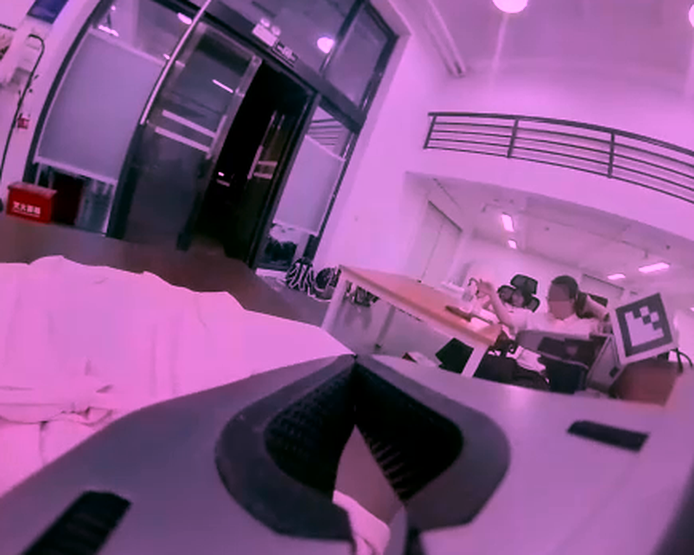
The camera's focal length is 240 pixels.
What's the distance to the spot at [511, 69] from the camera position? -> Approximately 2.78 m
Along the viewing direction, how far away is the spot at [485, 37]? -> Approximately 2.50 m
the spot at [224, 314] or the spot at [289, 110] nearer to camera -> The spot at [224, 314]
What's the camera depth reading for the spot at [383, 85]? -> Approximately 2.95 m
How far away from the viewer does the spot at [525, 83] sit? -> Approximately 2.66 m
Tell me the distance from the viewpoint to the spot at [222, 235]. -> Approximately 3.12 m
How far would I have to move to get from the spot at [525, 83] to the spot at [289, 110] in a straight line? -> Approximately 3.94 m
